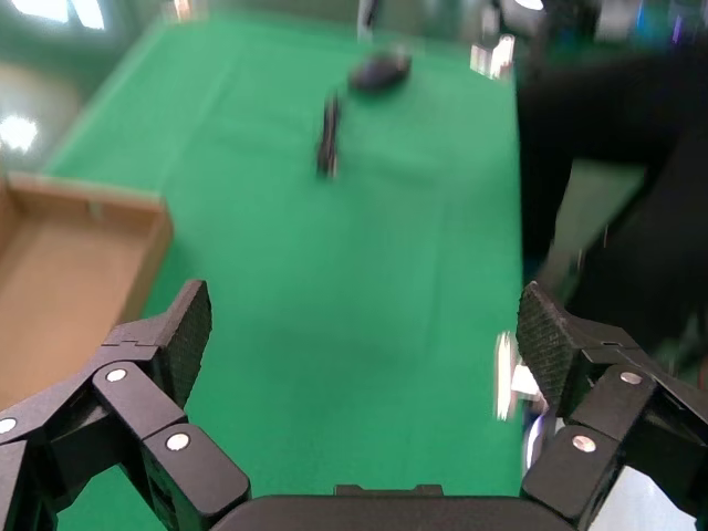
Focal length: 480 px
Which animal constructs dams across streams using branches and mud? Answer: The beaver constructs dams across streams using branches and mud.
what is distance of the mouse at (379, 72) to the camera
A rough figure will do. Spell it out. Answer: Seventy centimetres
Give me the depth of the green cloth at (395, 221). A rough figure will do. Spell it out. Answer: Fifty-eight centimetres
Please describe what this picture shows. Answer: The picture shows a view between the two black fingers of a gripper over a green-covered surface, with a brown box on the left and two small dark objects towards the far end.
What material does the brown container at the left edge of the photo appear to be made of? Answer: It appears to be made of cardboard.
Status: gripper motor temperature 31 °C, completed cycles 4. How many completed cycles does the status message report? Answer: The status message reports 4 completed cycles.
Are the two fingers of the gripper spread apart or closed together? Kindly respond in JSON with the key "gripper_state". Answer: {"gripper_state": "spread apart"}
